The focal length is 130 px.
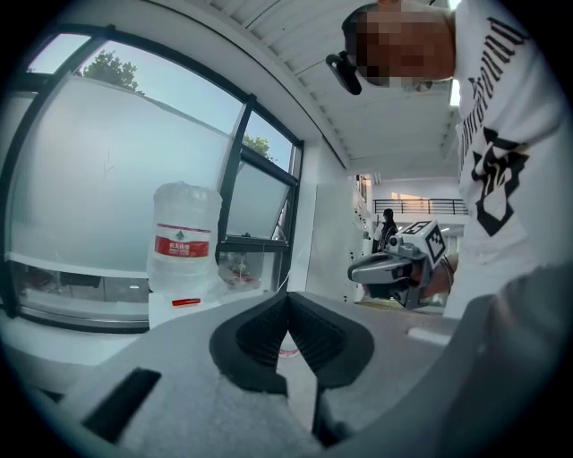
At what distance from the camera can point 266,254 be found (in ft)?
5.484

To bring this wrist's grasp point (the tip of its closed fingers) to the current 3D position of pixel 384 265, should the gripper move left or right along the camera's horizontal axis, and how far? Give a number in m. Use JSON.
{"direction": "right", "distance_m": 0.148}

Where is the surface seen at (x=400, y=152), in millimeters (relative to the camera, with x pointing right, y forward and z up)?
(2010, 1786, 1331)

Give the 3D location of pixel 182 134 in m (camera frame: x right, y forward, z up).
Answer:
(-0.780, 0.739, 0.696)

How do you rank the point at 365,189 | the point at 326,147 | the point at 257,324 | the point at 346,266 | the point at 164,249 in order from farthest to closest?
1. the point at 365,189
2. the point at 326,147
3. the point at 346,266
4. the point at 164,249
5. the point at 257,324

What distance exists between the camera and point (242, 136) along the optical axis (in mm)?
1040

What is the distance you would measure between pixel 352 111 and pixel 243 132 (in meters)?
1.442

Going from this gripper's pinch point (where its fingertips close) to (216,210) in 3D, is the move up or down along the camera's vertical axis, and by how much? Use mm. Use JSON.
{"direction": "up", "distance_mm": 121}

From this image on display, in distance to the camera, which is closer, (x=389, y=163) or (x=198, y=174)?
(x=198, y=174)

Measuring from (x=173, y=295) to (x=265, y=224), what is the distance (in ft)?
3.946

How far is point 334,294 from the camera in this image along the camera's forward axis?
123.4cm

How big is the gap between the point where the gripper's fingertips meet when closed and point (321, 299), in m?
0.028

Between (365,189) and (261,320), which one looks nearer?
(261,320)

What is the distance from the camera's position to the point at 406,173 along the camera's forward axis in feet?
6.180

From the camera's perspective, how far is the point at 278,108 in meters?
1.269

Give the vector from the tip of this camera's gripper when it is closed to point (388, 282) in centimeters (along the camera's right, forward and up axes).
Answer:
(15.4, 6.8, -3.4)

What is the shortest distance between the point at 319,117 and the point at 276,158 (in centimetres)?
78.7

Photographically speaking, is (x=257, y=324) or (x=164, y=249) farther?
(x=164, y=249)

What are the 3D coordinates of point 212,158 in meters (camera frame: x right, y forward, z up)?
(-0.603, 0.951, 0.562)

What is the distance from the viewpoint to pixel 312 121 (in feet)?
4.806

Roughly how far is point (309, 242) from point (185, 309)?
1.269 m

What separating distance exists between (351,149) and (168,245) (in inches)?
110.27

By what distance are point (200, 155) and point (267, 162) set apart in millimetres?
644

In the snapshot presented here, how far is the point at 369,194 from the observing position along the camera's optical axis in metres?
5.702

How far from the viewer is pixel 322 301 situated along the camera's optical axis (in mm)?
83

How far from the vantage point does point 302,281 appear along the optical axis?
1.458 m

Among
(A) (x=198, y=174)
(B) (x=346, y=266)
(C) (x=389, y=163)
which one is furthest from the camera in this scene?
(C) (x=389, y=163)
